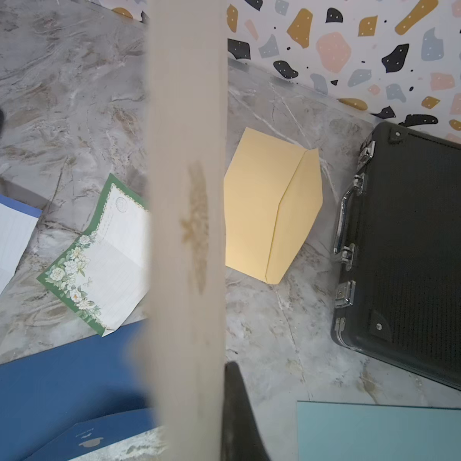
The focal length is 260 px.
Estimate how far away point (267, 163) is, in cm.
41.1
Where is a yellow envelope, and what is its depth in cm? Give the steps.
Position in the image: (272, 176)
Edges: (240, 271), (292, 144)
Size in the image = √((292 − 240)² + (271 − 144)²) = 137 px
Physical size ≈ 21.5 cm
Depth = focal length × physical size / size in the image = 260 × 21.5 / 137 = 40.8 cm
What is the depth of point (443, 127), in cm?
44.4
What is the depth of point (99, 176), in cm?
39.4
